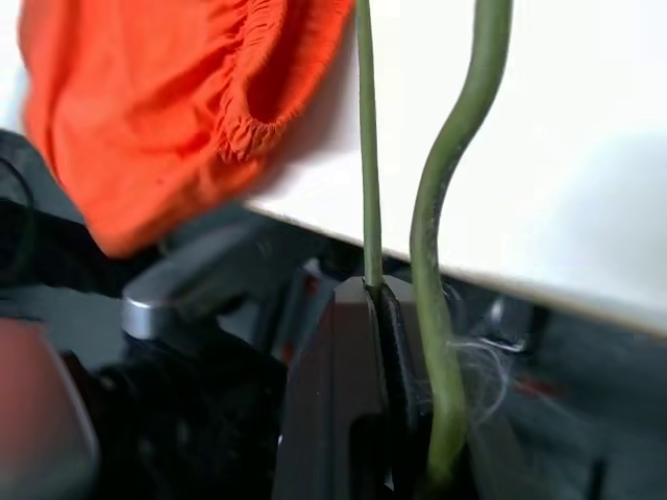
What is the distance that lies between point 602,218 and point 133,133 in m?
0.230

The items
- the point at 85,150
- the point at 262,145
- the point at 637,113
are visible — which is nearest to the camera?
the point at 637,113

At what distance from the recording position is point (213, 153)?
0.643 feet

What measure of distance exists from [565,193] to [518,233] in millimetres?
21

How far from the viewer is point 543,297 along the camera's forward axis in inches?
5.90

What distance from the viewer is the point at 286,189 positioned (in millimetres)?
210

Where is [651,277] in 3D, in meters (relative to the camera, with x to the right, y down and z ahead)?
(0.106, 0.009, 0.133)

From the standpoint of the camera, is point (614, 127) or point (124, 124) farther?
point (124, 124)

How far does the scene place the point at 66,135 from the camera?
0.270m

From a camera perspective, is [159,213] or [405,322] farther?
[159,213]

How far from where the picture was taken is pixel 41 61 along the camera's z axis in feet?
0.915

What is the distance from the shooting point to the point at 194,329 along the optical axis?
40.5 centimetres

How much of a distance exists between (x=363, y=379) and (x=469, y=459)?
18mm

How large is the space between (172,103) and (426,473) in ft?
0.699

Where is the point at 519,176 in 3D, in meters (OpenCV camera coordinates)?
(0.070, -0.027, 0.150)

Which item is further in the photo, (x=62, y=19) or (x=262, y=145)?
(x=62, y=19)

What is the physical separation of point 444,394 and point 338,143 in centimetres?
15.2

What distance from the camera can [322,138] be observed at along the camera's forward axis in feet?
0.643

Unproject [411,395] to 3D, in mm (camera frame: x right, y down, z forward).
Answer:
(12, 21, 60)

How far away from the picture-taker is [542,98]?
14.5 centimetres

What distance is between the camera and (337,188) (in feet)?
0.636

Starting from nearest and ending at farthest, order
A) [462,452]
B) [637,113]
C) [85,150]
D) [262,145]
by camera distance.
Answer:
[462,452] → [637,113] → [262,145] → [85,150]
